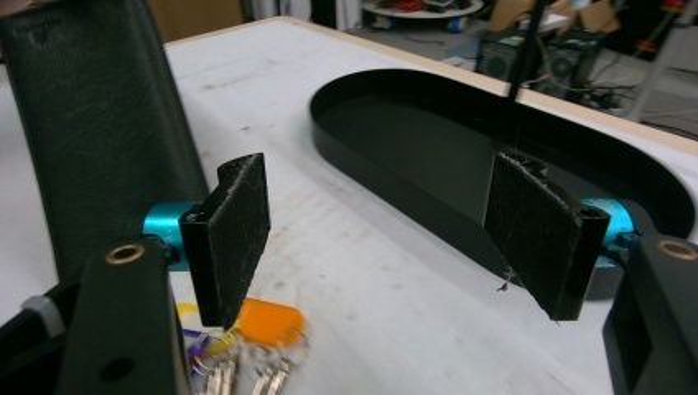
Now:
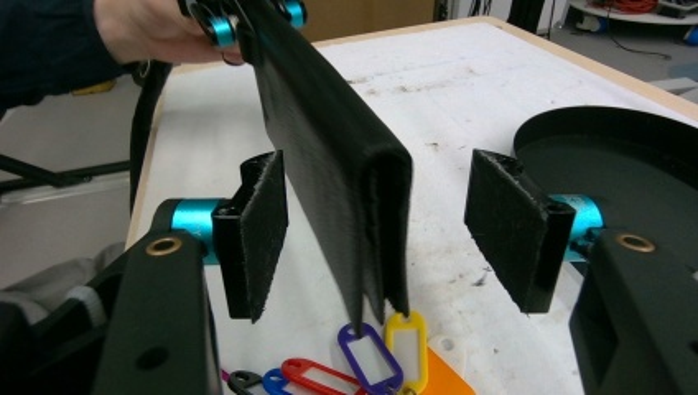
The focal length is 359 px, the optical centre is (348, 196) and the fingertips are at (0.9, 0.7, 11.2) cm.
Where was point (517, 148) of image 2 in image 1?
[317, 117]
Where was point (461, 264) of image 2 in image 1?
[283, 219]
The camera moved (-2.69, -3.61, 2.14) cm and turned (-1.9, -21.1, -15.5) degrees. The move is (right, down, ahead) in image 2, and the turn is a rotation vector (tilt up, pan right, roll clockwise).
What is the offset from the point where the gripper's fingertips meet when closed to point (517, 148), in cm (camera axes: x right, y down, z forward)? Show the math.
In image 1: (317, 117)
Lens distortion: small
With the camera's turn undone = (317, 117) rotated by (1.9, 21.1, 15.5) degrees = (477, 113)
Shift in x = 477 - 517 = -40 px
Pixels from centre = 477 - 348 = 129 px
Depth = (focal length · move right - pixels from centre · move ahead) / shift = (359 · (-2.69) - 129 · 2.14) / (-40) = (-965.71 - 276.06) / (-40) = -1241.77 / (-40) = 31.0 cm
Right of the camera = (x - centre x) · depth / focal length = (517 - 348) · 31.0 / 359 = 14.6 cm
Down from the camera = (y - centre y) · depth / focal length = (148 - 196) · 31.0 / 359 = -4.1 cm
Offset = (right, down, depth) - fingertips = (14.6, -4.1, 31.0) - (0.9, 0.7, 11.2) = (13.7, -4.8, 19.8) cm
If I closed now, would that point be between the fingertips? no
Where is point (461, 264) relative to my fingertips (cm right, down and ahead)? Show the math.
In image 1: (283, 219)
Lens distortion: small
With the camera's turn undone = (283, 219) rotated by (1.9, 21.1, 15.5) degrees = (413, 207)
Shift in y = 207 - 264 = -57 px
Pixels from centre = 207 - 196 = 11 px
Depth = (focal length · move down - pixels from centre · move ahead) / shift = (359 · (-3.61) - 11 · 2.14) / (-57) = (-1295.99 - 23.54) / (-57) = -1319.53 / (-57) = 23.1 cm
Right of the camera = (x - centre x) · depth / focal length = (461 - 348) · 23.1 / 359 = 7.3 cm
Down from the camera = (y - centre y) · depth / focal length = (264 - 196) · 23.1 / 359 = 4.4 cm
Offset = (right, down, depth) - fingertips = (7.3, 4.4, 23.1) - (0.9, 0.7, 11.2) = (6.4, 3.7, 11.9) cm
If I closed now, would that point be between the fingertips? no
